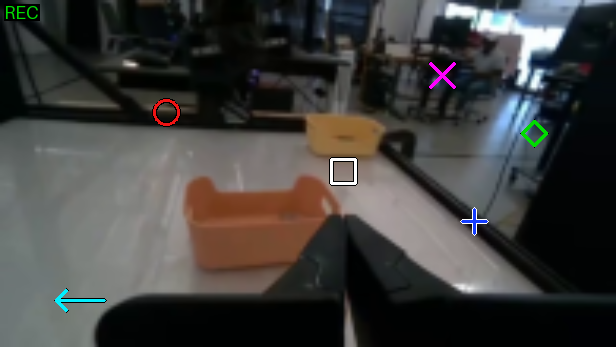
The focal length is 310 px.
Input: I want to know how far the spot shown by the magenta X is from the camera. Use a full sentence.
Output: The estimated depth of the spot shown by the magenta X from the camera is 467.7 cm.
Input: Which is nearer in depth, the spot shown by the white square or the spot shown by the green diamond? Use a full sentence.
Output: The spot shown by the white square and the spot shown by the green diamond differ in depth, and the closer of them is the spot shown by the white square.
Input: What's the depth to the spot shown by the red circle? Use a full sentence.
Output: As far as I can tell, the spot shown by the red circle is 72.2 cm from the camera.
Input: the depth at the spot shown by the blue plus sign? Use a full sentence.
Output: Relative to the camera, the spot shown by the blue plus sign sits at a depth of 43.3 cm.
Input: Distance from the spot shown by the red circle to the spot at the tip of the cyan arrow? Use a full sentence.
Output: From the spot at the tip of the cyan arrow to the spot shown by the red circle it is 54.1 cm.
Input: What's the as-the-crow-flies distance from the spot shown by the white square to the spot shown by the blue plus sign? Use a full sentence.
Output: The distance separating the spot shown by the white square and the spot shown by the blue plus sign is roughly 23.0 cm.
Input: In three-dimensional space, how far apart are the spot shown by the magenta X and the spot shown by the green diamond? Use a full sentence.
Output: As the crow flies, the spot shown by the magenta X to the spot shown by the green diamond is 149.0 cm.
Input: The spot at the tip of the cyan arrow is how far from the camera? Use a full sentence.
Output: The depth of the spot at the tip of the cyan arrow is 25.8 cm.
